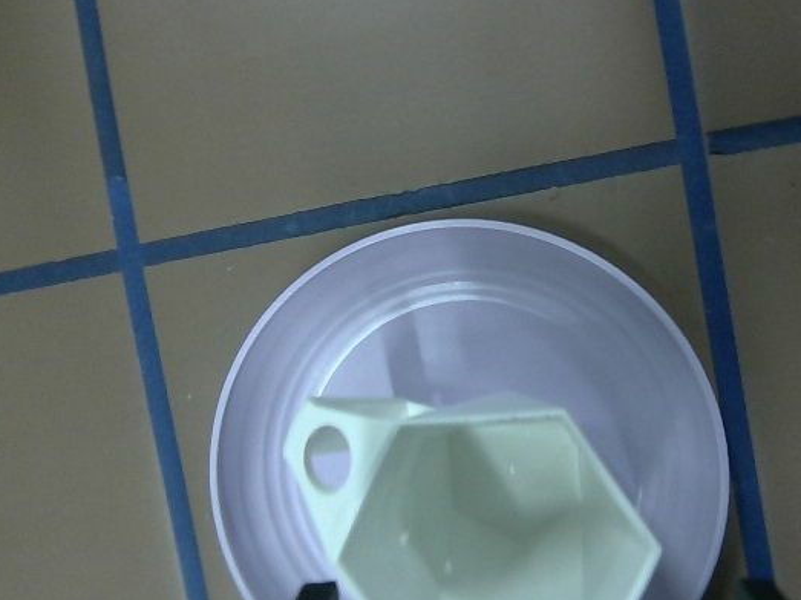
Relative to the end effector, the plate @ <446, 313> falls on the left.
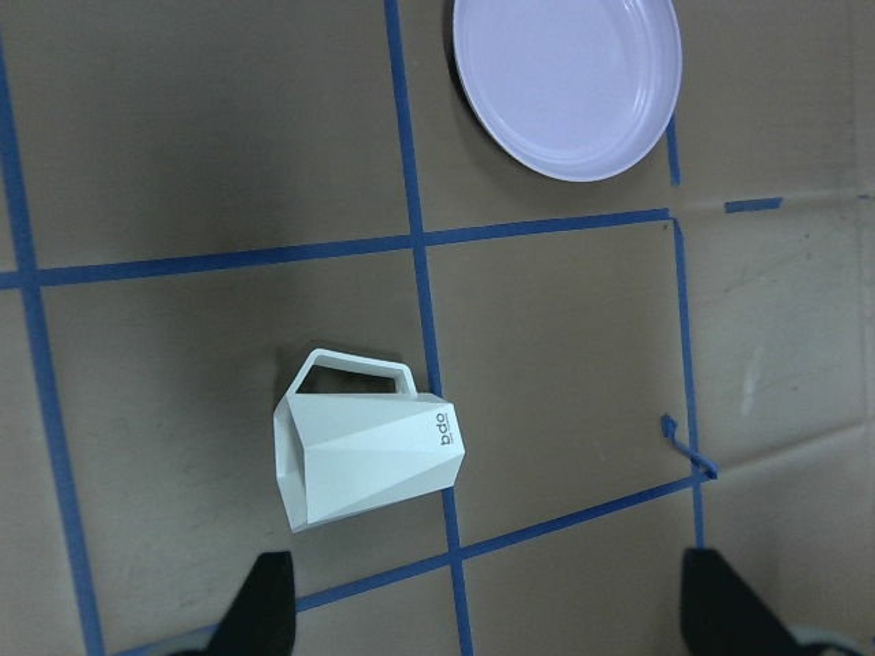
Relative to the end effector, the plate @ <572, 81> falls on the right.
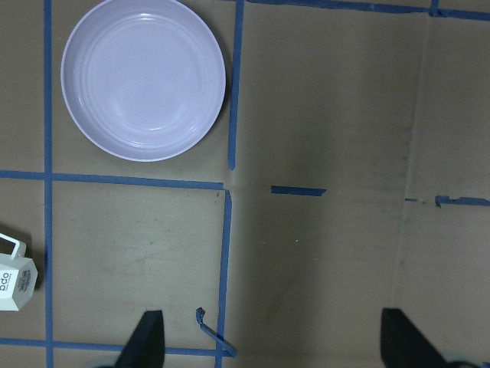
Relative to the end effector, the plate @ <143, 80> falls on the left.
